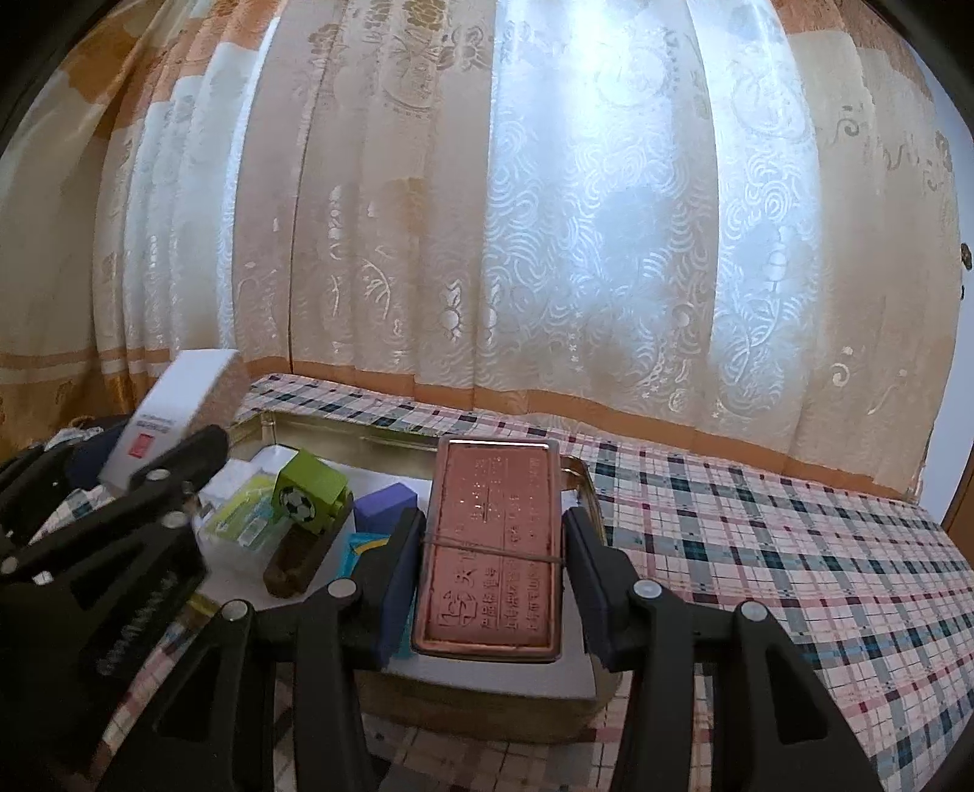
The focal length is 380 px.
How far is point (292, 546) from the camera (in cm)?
19.6
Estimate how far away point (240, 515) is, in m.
0.19
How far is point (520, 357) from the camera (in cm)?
44.8
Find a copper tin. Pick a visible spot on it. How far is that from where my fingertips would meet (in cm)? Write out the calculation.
Where the fingertips would meet: at (494, 523), depth ≈ 12.9 cm
Copper tin: at (485, 606), depth ≈ 9.3 cm
Forward = object depth − fingertip depth = 9.3 − 12.9 = -3.6 cm
Right of the fingertips ≈ -0.3 cm
Down from the fingertips ≈ 1.4 cm
Total distance = √(forward² + right² + down²) = √((-3.6)² + (-0.3)² + 1.4²) = 3.9 cm
